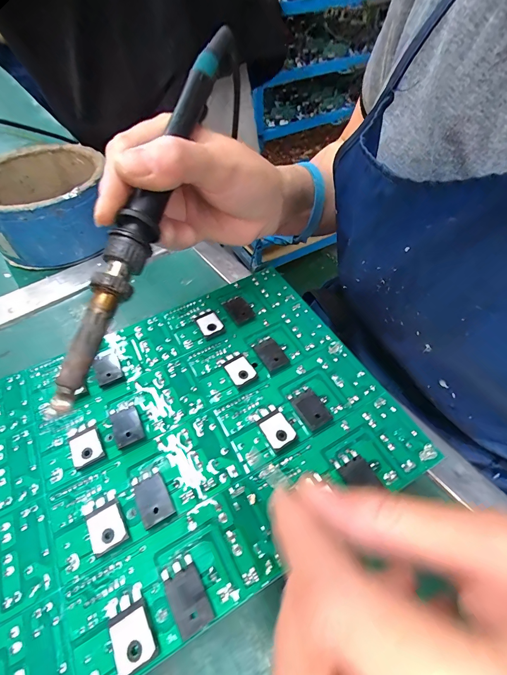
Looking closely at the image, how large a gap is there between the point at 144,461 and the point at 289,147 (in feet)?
3.924

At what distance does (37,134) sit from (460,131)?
446 mm

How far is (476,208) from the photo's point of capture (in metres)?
0.131

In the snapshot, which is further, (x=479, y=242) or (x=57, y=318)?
(x=57, y=318)

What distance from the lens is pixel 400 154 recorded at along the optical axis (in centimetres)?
20.1

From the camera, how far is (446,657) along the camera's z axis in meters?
0.060

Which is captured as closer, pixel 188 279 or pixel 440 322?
pixel 440 322

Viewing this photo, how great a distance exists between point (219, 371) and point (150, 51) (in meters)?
0.437

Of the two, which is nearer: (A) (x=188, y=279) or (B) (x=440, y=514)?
(B) (x=440, y=514)

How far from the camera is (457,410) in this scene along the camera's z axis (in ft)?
0.634

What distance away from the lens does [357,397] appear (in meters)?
0.191

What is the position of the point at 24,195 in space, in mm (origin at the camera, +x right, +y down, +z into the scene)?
(-247, -153, 345)

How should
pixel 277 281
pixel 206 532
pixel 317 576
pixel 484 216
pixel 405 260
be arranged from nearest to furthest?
pixel 317 576 → pixel 484 216 → pixel 206 532 → pixel 405 260 → pixel 277 281

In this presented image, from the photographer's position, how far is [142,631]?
0.129 m

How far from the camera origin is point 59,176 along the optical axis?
0.340 meters

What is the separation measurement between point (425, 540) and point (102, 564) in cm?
13.9

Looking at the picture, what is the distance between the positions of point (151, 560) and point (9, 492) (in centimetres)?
8.5

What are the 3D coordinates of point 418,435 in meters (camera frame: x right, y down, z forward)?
(0.091, 0.054, 0.177)

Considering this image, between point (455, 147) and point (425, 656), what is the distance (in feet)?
0.666

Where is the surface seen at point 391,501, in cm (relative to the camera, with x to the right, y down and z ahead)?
(4.4, 5.2, 10.2)

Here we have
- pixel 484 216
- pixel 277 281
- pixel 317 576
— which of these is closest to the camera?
pixel 317 576

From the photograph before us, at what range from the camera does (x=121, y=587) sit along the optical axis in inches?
5.61

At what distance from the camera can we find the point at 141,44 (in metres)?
0.376
